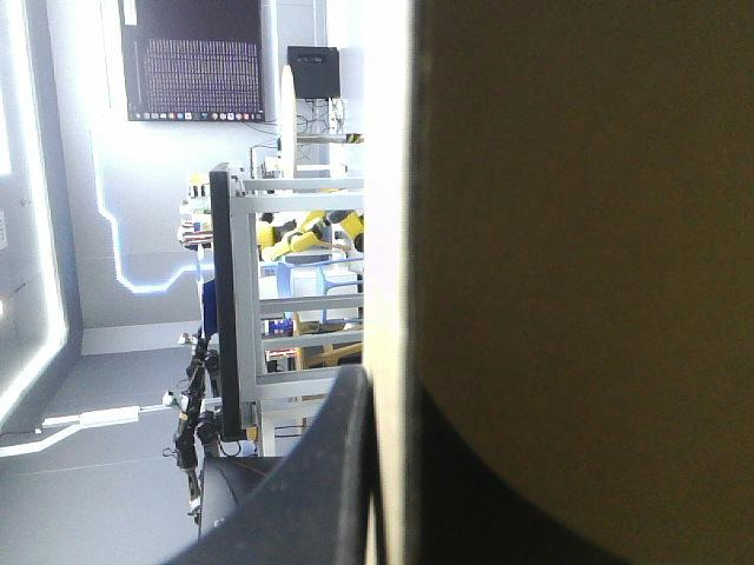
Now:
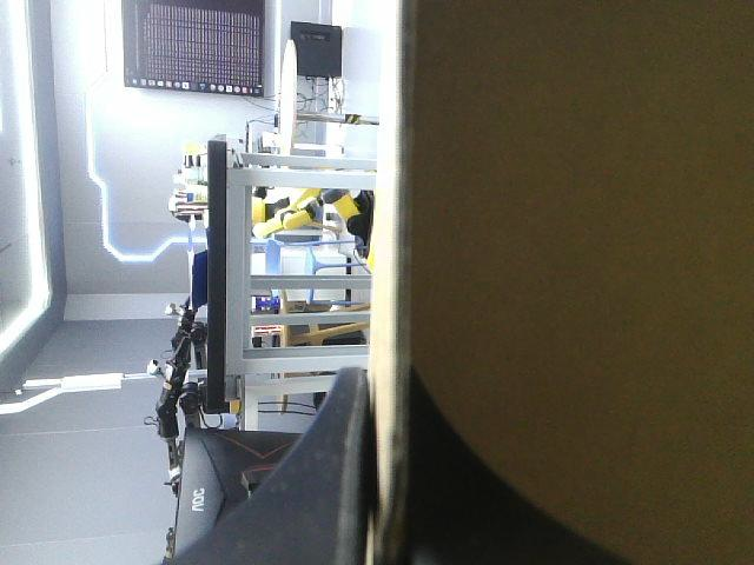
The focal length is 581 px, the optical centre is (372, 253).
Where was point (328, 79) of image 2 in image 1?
[327, 100]
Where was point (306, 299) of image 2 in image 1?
[319, 319]
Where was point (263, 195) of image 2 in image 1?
[269, 219]
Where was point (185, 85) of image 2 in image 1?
[187, 115]
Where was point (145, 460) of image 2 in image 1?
[168, 492]
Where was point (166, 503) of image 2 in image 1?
[187, 533]
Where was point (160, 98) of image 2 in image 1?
[164, 130]
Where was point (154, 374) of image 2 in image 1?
[170, 406]
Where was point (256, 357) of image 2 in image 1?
[271, 382]
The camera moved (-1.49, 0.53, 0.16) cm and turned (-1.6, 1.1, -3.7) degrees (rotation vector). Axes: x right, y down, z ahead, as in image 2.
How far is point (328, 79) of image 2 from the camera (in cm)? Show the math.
Same point in image 1: (327, 100)
Lens distortion: small
Without the rotation = (327, 100) rotated by (1.6, -1.1, 3.7) degrees = (326, 79)
Disparity in x = 326 − 328 = -2 px, too small to triangulate
Depth by eye ≈ 635.9 cm
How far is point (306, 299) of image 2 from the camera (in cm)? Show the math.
Same point in image 1: (319, 319)
Lens distortion: small
Without the rotation = (319, 319) rotated by (1.6, -1.1, 3.7) degrees = (304, 299)
Disparity in x = 304 − 306 = -2 px, too small to triangulate
Depth by eye ≈ 486.5 cm
